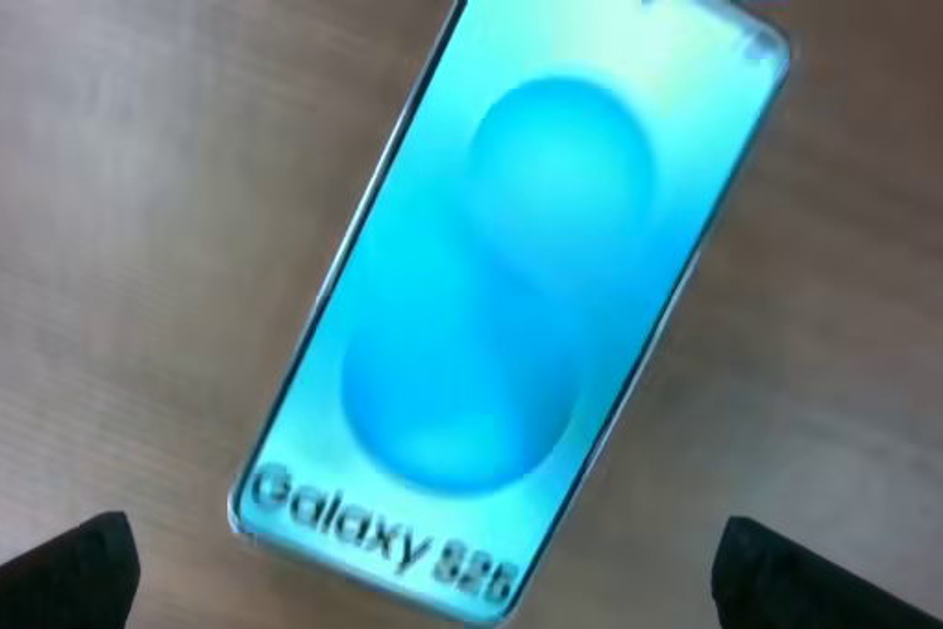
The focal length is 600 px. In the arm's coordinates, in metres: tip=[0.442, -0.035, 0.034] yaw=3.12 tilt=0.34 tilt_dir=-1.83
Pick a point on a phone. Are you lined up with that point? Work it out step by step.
Phone: pixel (588, 104)
Where the gripper would land: (417, 466)
Offset right in the picture ≈ 0.035 m
Offset up in the picture ≈ 0.078 m
Picture right, in the arm's axes = (cos(yaw), sin(yaw)) = (cos(3.12), sin(3.12)) = (-1.000, 0.022)
Picture up, in the arm's axes = (-sin(yaw), cos(yaw)) = (-0.022, -1.000)
Move = offset right × picture right + offset up × picture up = 0.035 × (-1.000, 0.022) + 0.078 × (-0.022, -1.000) = (-0.037, -0.077) m
New position = tip + move = (0.442, -0.035) + (-0.037, -0.077) = (0.405, -0.112) m
Length of the move = √((-0.037)² + (-0.077)²) = 0.085 m
Lined up (within 0.02 m)? 0.085 ≥ 0.02, so no
